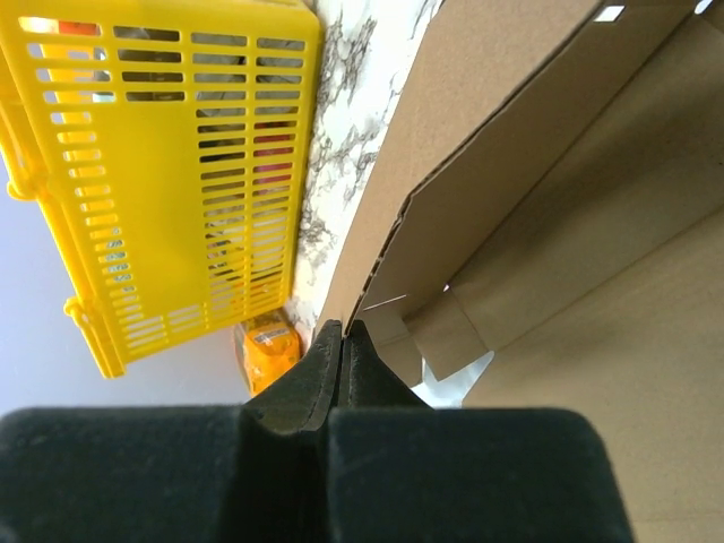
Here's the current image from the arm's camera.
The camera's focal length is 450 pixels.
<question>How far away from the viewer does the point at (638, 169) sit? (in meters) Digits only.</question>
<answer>0.162</answer>
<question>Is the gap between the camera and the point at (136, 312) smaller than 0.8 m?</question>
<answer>yes</answer>
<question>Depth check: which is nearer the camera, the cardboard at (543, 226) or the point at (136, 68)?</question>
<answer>cardboard at (543, 226)</answer>
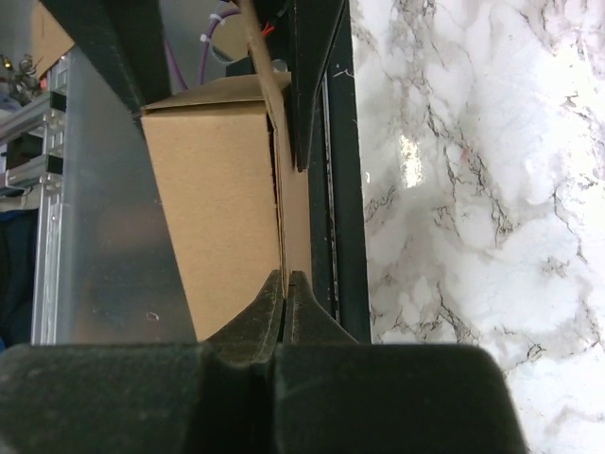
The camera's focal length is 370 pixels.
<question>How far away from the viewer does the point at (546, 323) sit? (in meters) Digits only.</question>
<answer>0.258</answer>
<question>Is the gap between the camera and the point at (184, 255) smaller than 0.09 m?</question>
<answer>no</answer>
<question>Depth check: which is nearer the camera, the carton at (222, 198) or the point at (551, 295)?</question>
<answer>carton at (222, 198)</answer>
